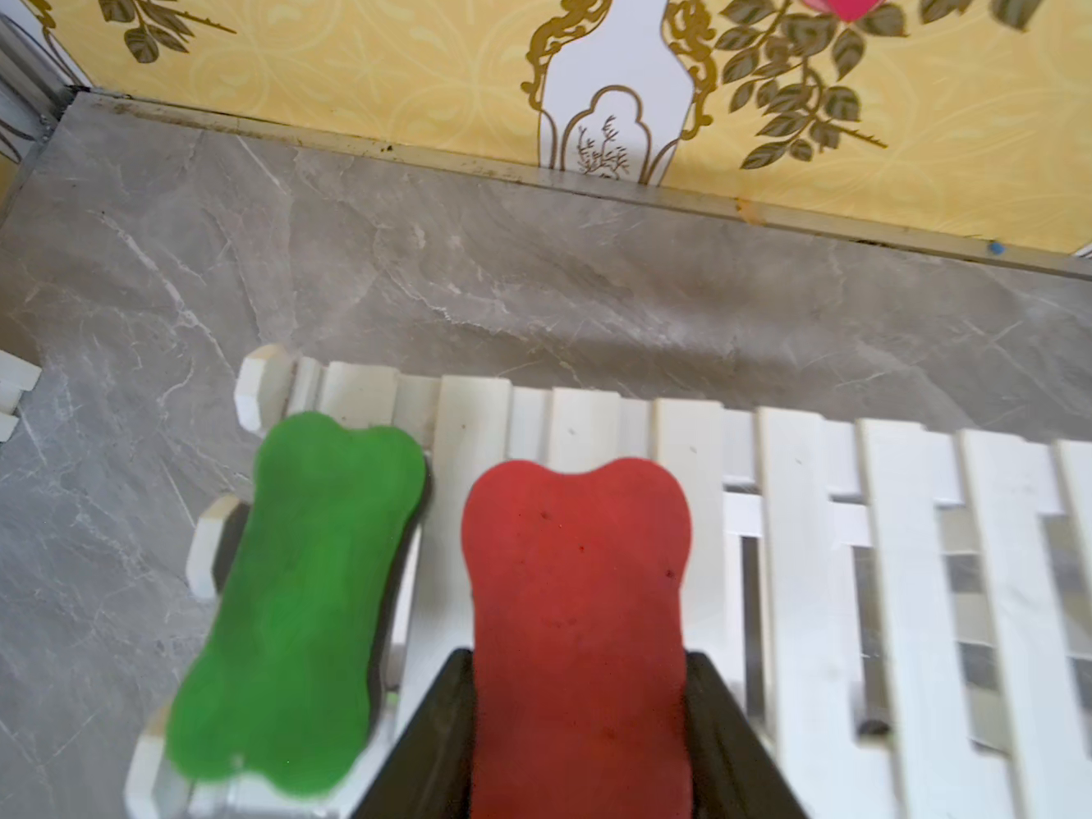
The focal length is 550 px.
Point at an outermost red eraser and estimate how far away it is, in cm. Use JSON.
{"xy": [578, 544], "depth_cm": 8.8}
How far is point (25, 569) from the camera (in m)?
0.383
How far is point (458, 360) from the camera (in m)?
0.459
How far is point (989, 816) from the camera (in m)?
0.136
